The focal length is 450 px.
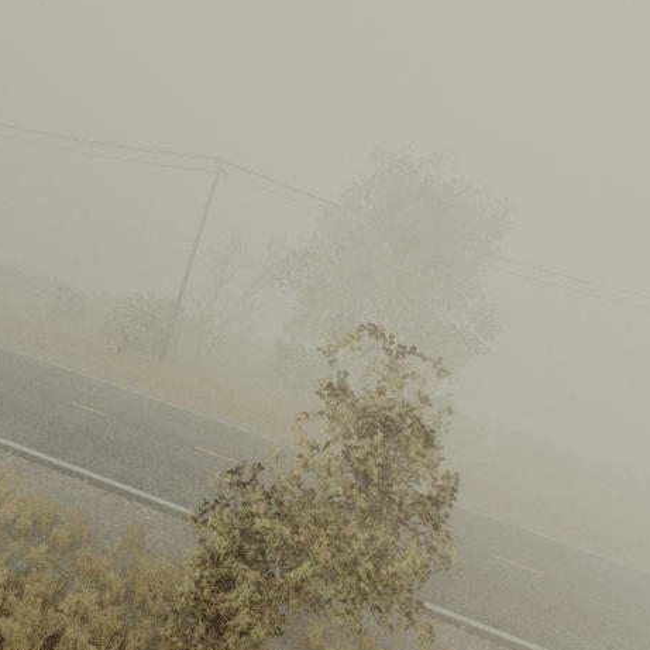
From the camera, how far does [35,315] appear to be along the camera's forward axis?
2598 cm

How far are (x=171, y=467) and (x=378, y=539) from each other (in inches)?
303

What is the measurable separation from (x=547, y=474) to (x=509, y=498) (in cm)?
869

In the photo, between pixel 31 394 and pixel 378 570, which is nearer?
pixel 378 570

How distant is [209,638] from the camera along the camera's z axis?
839 cm

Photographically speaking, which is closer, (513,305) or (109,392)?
(109,392)

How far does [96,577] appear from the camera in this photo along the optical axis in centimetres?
878

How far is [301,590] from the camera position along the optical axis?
7633 mm

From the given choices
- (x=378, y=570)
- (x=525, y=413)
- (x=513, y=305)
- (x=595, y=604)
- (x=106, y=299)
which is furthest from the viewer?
(x=513, y=305)

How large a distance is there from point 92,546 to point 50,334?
15764 mm

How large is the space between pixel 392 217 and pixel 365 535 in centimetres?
1682

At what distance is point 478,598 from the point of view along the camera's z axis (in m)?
12.4

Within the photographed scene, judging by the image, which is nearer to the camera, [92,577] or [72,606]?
[72,606]

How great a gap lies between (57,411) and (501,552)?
49.8 ft

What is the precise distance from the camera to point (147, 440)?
14687mm

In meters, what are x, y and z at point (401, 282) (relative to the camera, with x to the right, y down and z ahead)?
(3.60, -2.11, 22.31)

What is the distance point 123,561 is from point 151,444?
5368mm

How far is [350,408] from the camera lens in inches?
331

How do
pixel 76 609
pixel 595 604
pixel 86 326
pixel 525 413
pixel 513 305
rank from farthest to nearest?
pixel 513 305
pixel 525 413
pixel 86 326
pixel 595 604
pixel 76 609

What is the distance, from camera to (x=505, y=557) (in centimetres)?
1508

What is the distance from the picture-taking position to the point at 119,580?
842 centimetres

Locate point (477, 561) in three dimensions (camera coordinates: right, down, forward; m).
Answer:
(4.39, 6.92, 14.19)
